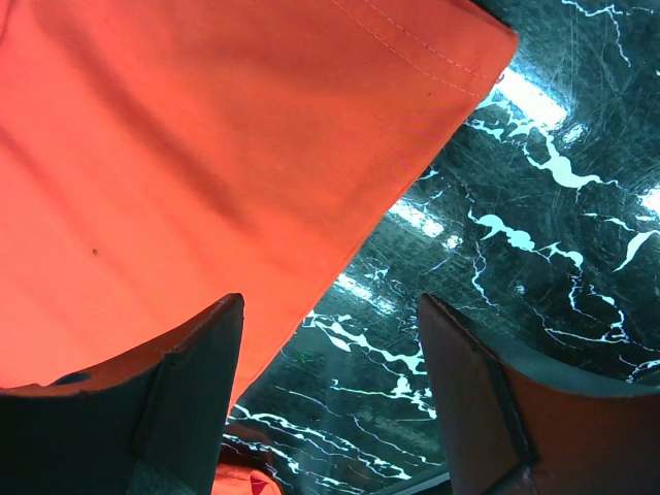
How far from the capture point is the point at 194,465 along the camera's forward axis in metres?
0.099

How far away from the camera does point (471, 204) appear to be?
0.169 m

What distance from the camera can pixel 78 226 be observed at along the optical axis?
208 mm

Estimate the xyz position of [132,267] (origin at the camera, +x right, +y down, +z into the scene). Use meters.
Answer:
(-0.111, 0.009, 0.221)

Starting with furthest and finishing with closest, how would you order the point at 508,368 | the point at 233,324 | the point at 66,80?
the point at 66,80
the point at 233,324
the point at 508,368

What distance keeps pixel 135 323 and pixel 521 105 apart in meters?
0.241

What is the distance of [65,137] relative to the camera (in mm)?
175

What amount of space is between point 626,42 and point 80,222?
24.1 cm

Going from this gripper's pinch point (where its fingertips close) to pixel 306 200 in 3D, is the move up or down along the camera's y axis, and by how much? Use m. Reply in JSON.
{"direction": "up", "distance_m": 0.042}

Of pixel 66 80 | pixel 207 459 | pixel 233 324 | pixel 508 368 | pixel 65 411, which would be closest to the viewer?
pixel 65 411

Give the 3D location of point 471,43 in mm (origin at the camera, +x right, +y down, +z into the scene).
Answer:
(43, -65, 125)

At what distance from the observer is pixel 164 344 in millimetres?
96

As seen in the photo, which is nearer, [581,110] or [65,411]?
[65,411]

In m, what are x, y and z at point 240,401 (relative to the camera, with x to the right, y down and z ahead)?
(-0.069, 0.111, 0.298)

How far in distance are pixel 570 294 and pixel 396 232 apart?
0.089 m

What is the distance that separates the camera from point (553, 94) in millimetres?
137

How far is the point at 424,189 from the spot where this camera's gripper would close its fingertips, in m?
0.063

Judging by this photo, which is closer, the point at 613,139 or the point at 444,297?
the point at 613,139

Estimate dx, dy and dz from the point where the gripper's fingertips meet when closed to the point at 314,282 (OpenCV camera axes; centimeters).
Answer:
(-0.8, -0.4, 5.6)

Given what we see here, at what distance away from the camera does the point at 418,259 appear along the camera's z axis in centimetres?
19.1

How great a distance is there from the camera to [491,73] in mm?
128

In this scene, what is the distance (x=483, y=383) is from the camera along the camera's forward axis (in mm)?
87

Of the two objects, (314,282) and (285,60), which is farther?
(314,282)

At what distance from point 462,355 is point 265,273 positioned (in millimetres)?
126

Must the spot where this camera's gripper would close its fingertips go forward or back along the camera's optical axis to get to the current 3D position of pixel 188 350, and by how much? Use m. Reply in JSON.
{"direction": "back", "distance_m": 0.055}

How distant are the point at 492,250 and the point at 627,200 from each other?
0.054 meters
